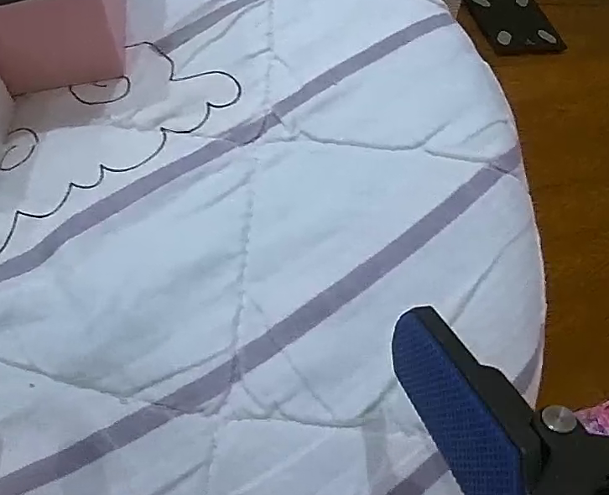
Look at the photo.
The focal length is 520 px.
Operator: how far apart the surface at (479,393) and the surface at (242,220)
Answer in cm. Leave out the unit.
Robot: 10.1
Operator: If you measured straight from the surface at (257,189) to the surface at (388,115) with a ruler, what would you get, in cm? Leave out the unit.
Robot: 6.0
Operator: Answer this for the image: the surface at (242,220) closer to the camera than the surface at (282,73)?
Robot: Yes
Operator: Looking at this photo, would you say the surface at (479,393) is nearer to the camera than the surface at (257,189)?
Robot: Yes
